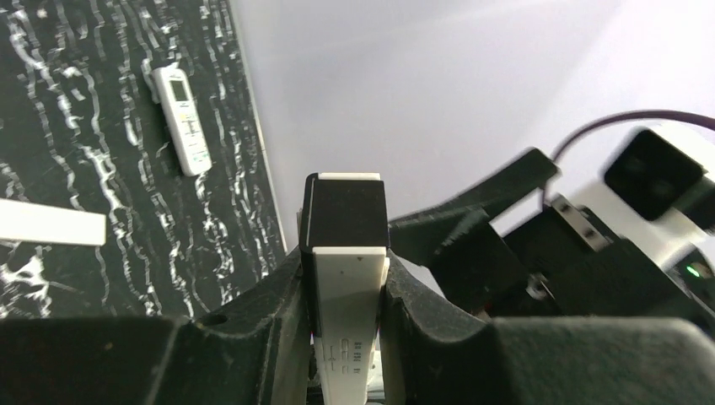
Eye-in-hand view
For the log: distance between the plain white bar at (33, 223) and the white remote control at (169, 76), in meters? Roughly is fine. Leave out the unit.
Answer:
0.24
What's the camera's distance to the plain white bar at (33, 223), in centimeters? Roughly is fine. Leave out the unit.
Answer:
27
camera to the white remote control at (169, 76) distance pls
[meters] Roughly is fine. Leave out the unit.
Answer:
0.44
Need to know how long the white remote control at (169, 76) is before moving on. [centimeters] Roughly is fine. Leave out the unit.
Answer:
13
